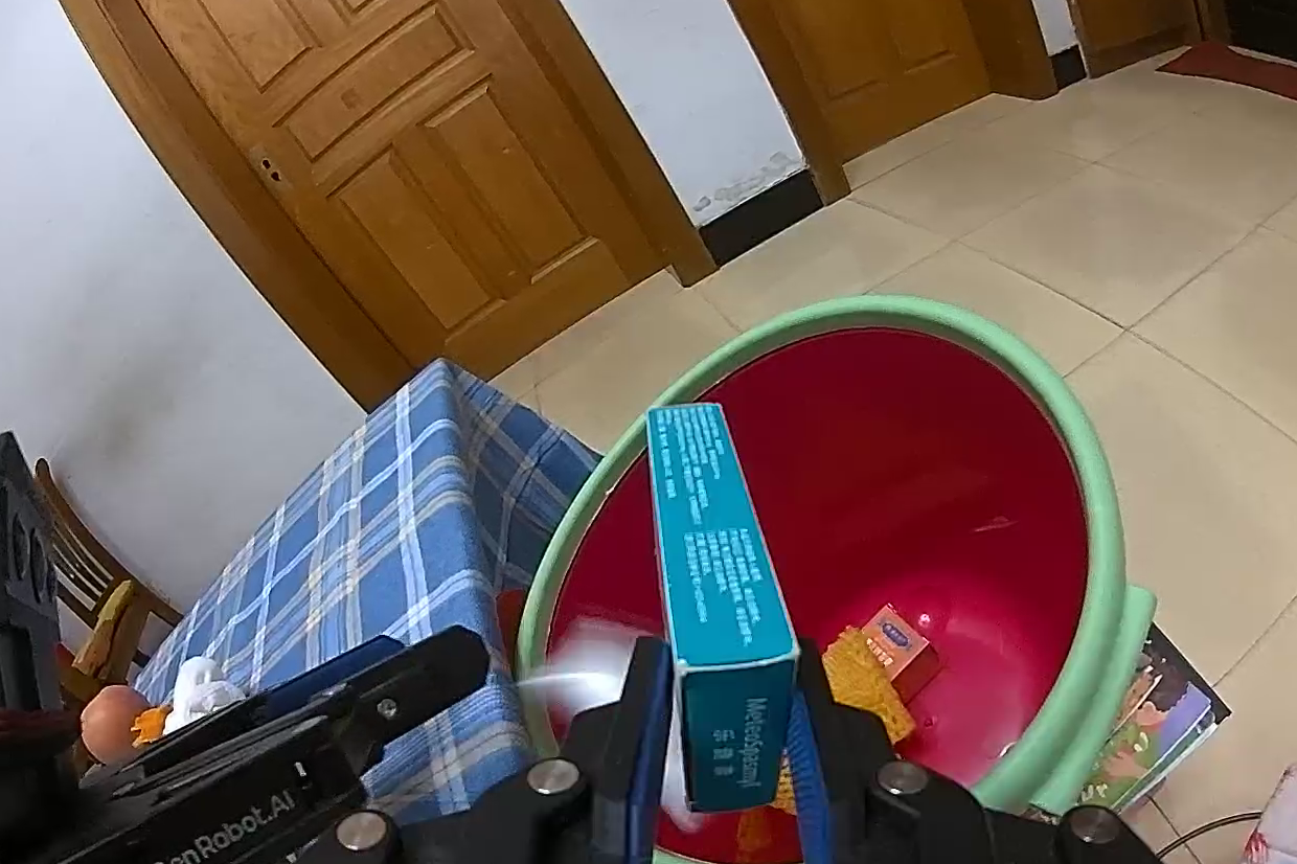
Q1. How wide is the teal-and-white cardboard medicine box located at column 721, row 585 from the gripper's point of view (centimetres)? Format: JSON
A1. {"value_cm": 2.0}

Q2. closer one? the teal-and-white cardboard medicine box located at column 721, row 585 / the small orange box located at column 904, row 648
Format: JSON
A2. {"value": "teal-and-white cardboard medicine box"}

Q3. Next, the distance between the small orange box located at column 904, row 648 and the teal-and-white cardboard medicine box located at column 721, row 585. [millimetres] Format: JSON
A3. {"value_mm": 316}

